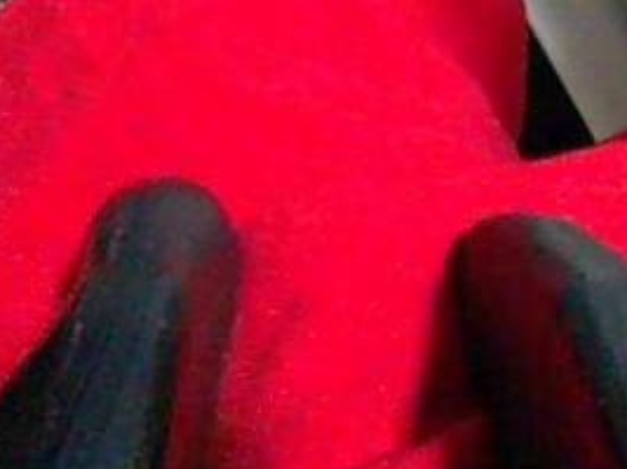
Report the depth value at the red cloth at (304, 57). Answer in a sentence. -> The red cloth at (304, 57) appears at a camera distance of 13.7 cm.
For the log: distance between the spot at (102, 357) and the red cloth at (304, 57)? Answer in a sentence. -> The 3D distance between the spot at (102, 357) and the red cloth at (304, 57) comes to 7.7 cm.
Please report the distance between the lens and the spot at (294, 90). Answer in a sentence. -> The spot at (294, 90) lies at roughly 12.9 cm from the camera.
Need depth of the spot at (10, 19) from the camera. Answer in a sentence. -> The z-distance from the camera to the spot at (10, 19) is 14.2 cm.
